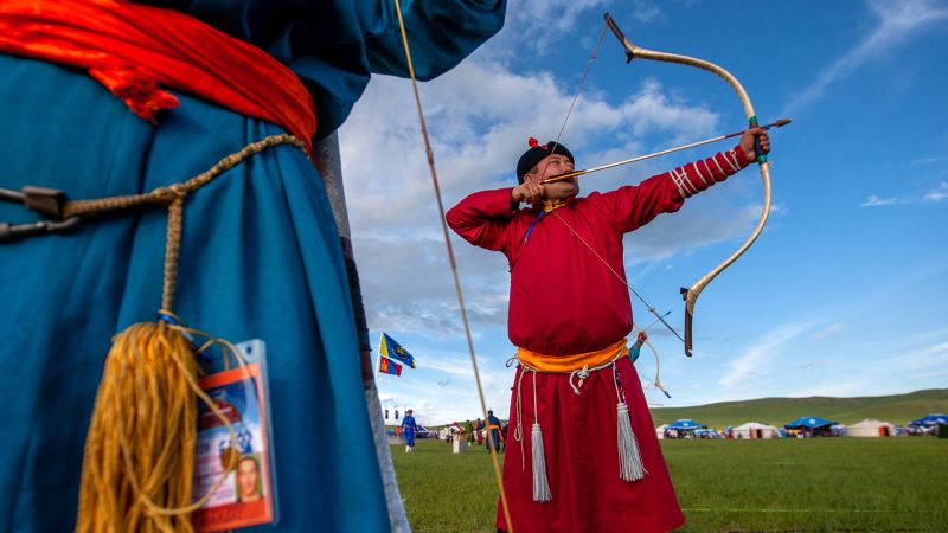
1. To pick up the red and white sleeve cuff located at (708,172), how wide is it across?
Approx. 0.1m.
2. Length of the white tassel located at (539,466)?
Approx. 0.3m.
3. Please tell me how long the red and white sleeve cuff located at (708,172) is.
Approx. 0.3m.
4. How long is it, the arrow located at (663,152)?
Approx. 0.9m.
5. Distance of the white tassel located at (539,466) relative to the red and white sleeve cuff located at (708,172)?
Approx. 1.3m.
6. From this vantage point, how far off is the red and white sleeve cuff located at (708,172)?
Approx. 2.9m.
